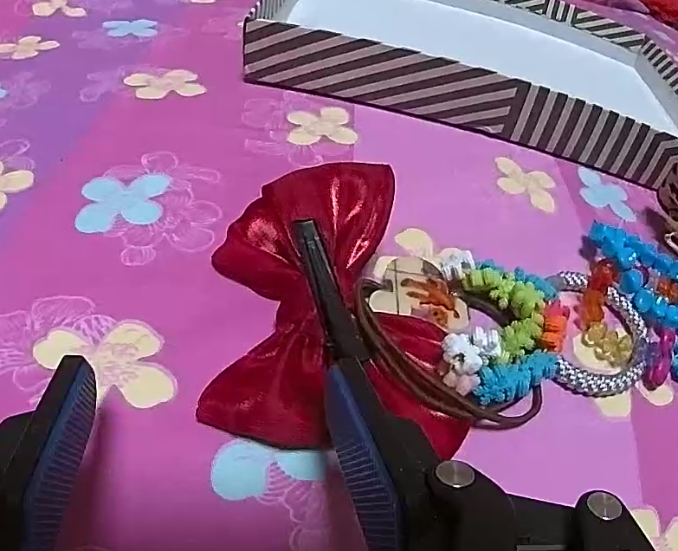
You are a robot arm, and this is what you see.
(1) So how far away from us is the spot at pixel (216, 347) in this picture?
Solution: 162mm
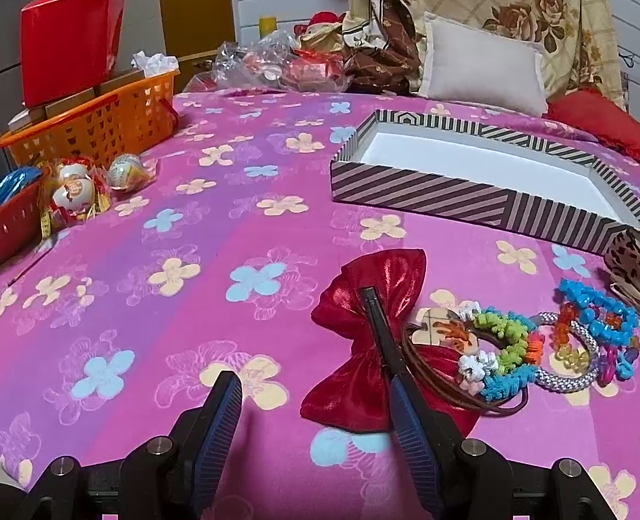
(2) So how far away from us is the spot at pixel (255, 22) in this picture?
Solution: 1096mm
